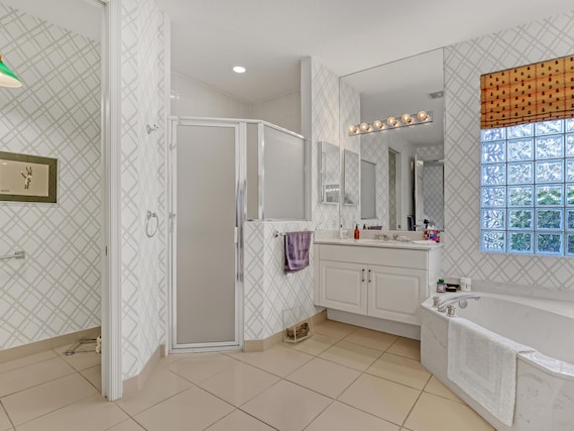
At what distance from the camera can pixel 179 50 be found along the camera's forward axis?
303cm

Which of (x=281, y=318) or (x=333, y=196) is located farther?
(x=333, y=196)

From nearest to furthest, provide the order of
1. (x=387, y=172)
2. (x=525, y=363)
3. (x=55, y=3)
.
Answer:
1. (x=525, y=363)
2. (x=55, y=3)
3. (x=387, y=172)

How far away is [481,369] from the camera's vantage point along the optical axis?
5.39 feet

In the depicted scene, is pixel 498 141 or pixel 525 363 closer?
pixel 525 363

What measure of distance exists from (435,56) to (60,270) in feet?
13.4

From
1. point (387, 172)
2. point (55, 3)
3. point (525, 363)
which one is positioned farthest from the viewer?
point (387, 172)

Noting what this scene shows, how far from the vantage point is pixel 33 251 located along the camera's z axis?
255 cm

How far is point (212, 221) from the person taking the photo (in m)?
2.55

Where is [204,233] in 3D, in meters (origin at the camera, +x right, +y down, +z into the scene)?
(-0.71, 0.16, 2.53)

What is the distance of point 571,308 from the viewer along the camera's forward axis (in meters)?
2.08

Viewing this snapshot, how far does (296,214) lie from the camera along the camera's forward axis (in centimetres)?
304

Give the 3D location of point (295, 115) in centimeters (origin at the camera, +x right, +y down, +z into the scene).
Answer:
(12, -137, 398)

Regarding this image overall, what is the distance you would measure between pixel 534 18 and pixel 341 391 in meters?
3.32

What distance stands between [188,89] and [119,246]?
246 cm

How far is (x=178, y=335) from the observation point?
250 centimetres

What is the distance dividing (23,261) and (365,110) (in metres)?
3.60

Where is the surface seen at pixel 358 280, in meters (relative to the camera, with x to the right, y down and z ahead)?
(0.71, 0.64, 2.86)

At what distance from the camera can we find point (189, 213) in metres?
2.51

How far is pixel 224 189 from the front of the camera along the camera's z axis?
2558 millimetres

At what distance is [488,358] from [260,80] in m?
3.57

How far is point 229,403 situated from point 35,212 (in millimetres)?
2278

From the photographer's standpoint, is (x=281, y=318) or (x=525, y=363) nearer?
(x=525, y=363)
